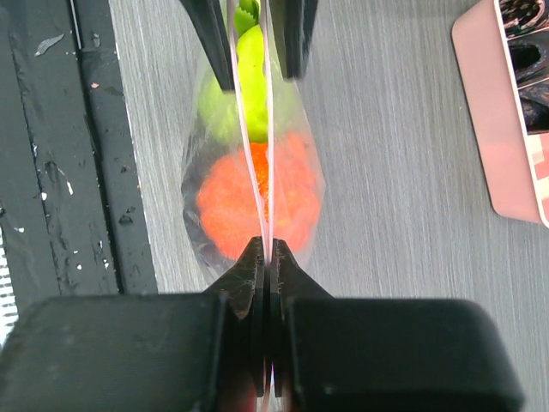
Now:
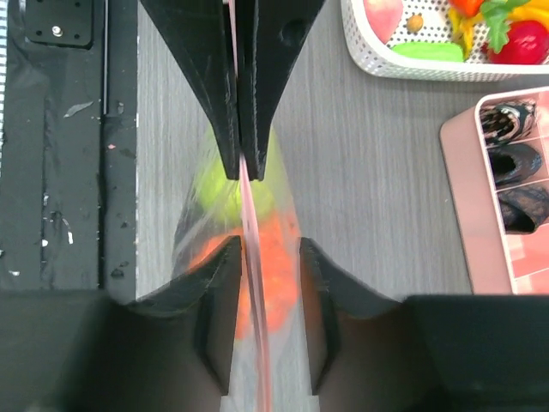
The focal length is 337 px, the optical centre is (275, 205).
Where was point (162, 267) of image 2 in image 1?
[171, 208]
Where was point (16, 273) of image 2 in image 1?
[22, 229]
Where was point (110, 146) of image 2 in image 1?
[93, 85]
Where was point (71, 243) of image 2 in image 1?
[72, 193]
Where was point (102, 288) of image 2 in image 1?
[112, 236]
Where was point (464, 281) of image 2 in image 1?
[482, 191]
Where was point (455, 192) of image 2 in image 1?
[471, 98]
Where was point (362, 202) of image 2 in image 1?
[371, 118]
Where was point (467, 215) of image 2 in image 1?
[485, 120]
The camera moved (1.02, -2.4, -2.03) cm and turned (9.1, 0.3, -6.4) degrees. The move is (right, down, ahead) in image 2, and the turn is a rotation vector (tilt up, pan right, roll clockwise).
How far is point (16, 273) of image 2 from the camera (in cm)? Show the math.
Same point in image 1: (22, 229)
Lens distortion: small
With the camera's turn undone = (22, 229) rotated by (-9.1, -0.3, 6.4) degrees = (11, 254)
Shift in y = 254 - 273 = -19 px
Pixels from centre = 254 - 205 = 49 px
Depth = (focal length × move down - pixels from centre × move ahead) / shift = (337 × (-2.4) - 49 × (-2.03)) / (-19) = (-808.8 - (-99.47)) / (-19) = -709.33 / (-19) = 37.3 cm
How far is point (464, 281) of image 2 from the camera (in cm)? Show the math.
Same point in image 1: (482, 191)
Lens distortion: small
With the camera's turn undone = (482, 191) rotated by (-9.1, -0.3, 6.4) degrees = (479, 268)
Shift in x = 479 - 464 = 15 px
Pixels from centre = 479 - 275 = 204 px
Depth = (focal length × move right - pixels from centre × move ahead) / shift = (337 × 1.02 - 204 × (-2.03)) / 15 = (343.74 - (-414.12)) / 15 = 757.86 / 15 = 50.5 cm
